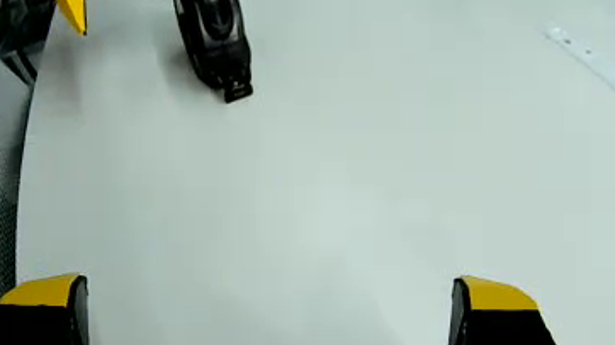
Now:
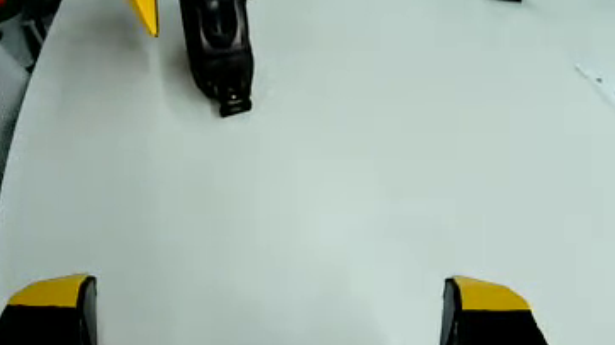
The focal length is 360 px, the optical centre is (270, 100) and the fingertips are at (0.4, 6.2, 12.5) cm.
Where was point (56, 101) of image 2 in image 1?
[63, 108]
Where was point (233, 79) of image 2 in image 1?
[233, 68]
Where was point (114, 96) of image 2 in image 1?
[116, 94]
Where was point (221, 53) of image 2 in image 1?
[220, 44]
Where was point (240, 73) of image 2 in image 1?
[239, 63]
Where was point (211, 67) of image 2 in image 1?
[212, 58]
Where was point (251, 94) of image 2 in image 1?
[251, 79]
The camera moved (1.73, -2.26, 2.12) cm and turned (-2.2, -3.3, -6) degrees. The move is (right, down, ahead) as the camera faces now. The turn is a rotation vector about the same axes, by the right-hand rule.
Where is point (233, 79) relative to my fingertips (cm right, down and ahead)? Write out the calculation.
Same point in image 1: (233, 68)
Lens distortion: small
Corrected for the turn = (233, 68) rotated by (2.2, 3.3, 6) degrees = (258, 52)
Parallax in y = 52 − 79 = -27 px
Pixels from centre = 52 − 100 = -48 px
Depth = (focal length × move down − pixels from centre × move ahead) / parallax = (360 × (-2.26) − (-48) × 2.12) / (-27) = (-813.6 − (-101.76)) / (-27) = -711.84 / (-27) = 26.4 cm
Right of the camera = (x − centre x) × depth / focal length = (233 − 270) × 26.4 / 360 = -2.7 cm
Down from the camera = (y − centre y) × depth / focal length = (79 − 100) × 26.4 / 360 = -1.5 cm
Offset = (right, down, depth) − fingertips = (-2.7, -1.5, 26.4) − (0.4, 6.2, 12.5) = (-3.1, -7.7, 13.9) cm
Between the fingers? no
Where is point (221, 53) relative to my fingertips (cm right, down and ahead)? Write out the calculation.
Same point in image 1: (220, 44)
Lens distortion: small
Corrected for the turn = (220, 44) rotated by (2.2, 3.3, 6) degrees = (248, 26)
Parallax in x = 248 − 221 = 27 px
Pixels from centre = 248 − 270 = -22 px
Depth = (focal length × move right − pixels from centre × move ahead) / parallax = (360 × 1.73 − (-22) × 2.12) / 27 = (622.8 − (-46.64)) / 27 = 669.44 / 27 = 24.8 cm
Right of the camera = (x − centre x) × depth / focal length = (221 − 270) × 24.8 / 360 = -3.4 cm
Down from the camera = (y − centre y) × depth / focal length = (53 − 100) × 24.8 / 360 = -3.2 cm
Offset = (right, down, depth) − fingertips = (-3.4, -3.2, 24.8) − (0.4, 6.2, 12.5) = (-3.8, -9.4, 12.3) cm
Between the fingers? no
